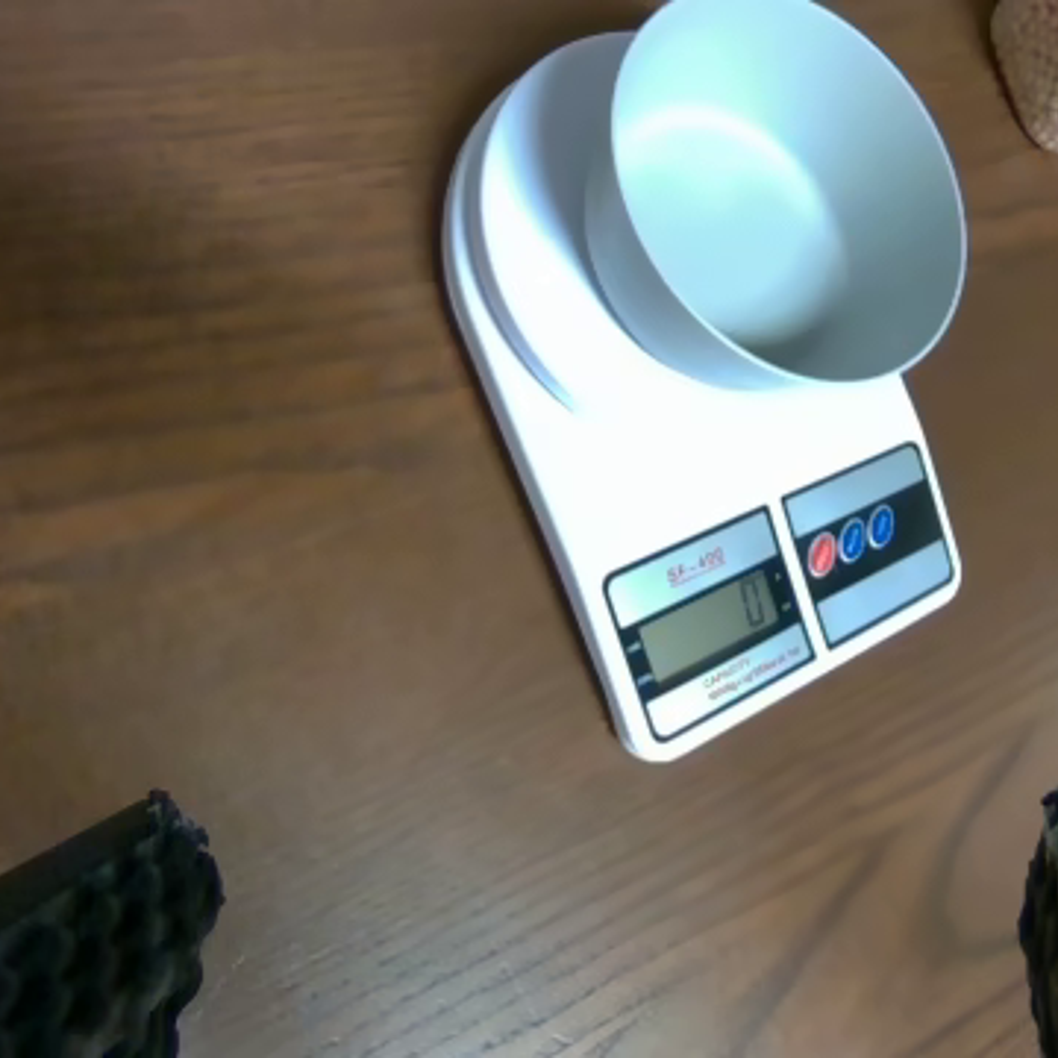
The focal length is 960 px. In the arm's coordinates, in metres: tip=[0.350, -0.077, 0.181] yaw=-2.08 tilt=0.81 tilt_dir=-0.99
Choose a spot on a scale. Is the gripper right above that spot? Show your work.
Scale: at (742, 512)
Going straight down, the gripper lands at: (318, 800)
Gap right in the picture ≈ 0.123 m
Gap up in the picture ≈ 0.091 m
Picture right, in the arm's axes = (cos(yaw), sin(yaw)) = (cos(-2.08), sin(-2.08)) = (-0.487, -0.873)
Picture up, in the arm's axes = (-sin(yaw), cos(yaw)) = (0.873, -0.487)
Move = gap right × picture right + gap up × picture up = 0.123 × (-0.487, -0.873) + 0.091 × (0.873, -0.487) = (0.020, -0.152) m
New position = tip + move = (0.350, -0.077) + (0.020, -0.152) = (0.370, -0.229) m
Length of the move = √(0.020² + (-0.152)²) = 0.153 m
Lined up (within 0.02 m)? 0.153 ≥ 0.02, so no
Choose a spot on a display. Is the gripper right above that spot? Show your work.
Display: at (709, 627)
Going straight down, the gripper lands at: (318, 800)
Gap right in the picture ≈ 0.114 m
Gap up in the picture ≈ 0.053 m
Picture right, in the arm's axes = (cos(yaw), sin(yaw)) = (cos(-2.08), sin(-2.08)) = (-0.487, -0.873)
Picture up, in the arm's axes = (-sin(yaw), cos(yaw)) = (0.873, -0.487)
Move = gap right × picture right + gap up × picture up = 0.114 × (-0.487, -0.873) + 0.053 × (0.873, -0.487) = (-0.009, -0.125) m
New position = tip + move = (0.350, -0.077) + (-0.009, -0.125) = (0.341, -0.202) m
Length of the move = √((-0.009)² + (-0.125)²) = 0.125 m
Lined up (within 0.02 m)? 0.125 ≥ 0.02, so no
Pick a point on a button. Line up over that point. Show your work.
Button: at (827, 542)
Going straight down, the gripper lands at: (318, 800)
Gap right in the picture ≈ 0.160 m
Gap up in the picture ≈ 0.086 m
Picture right, in the arm's axes = (cos(yaw), sin(yaw)) = (cos(-2.08), sin(-2.08)) = (-0.487, -0.873)
Picture up, in the arm's axes = (-sin(yaw), cos(yaw)) = (0.873, -0.487)
Move = gap right × picture right + gap up × picture up = 0.160 × (-0.487, -0.873) + 0.086 × (0.873, -0.487) = (-0.003, -0.182) m
New position = tip + move = (0.350, -0.077) + (-0.003, -0.182) = (0.347, -0.259) m
Length of the move = √((-0.003)² + (-0.182)²) = 0.182 m
Lined up already (within 0.02 m)? 0.182 ≥ 0.02, so no
